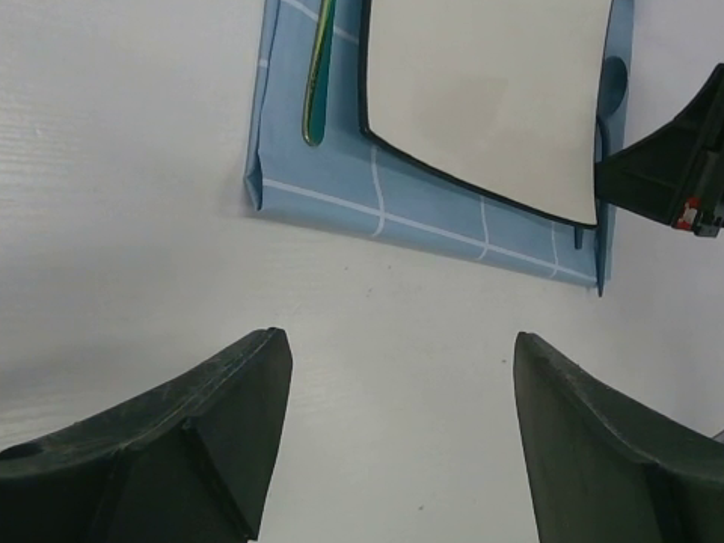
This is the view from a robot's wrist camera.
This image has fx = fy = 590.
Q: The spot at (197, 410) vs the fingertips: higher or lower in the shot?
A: Lower.
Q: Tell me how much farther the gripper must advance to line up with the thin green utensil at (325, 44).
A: 163 millimetres.
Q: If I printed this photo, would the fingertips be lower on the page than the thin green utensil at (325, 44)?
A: Yes.
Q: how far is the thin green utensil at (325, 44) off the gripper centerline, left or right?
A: Left: 39 millimetres.
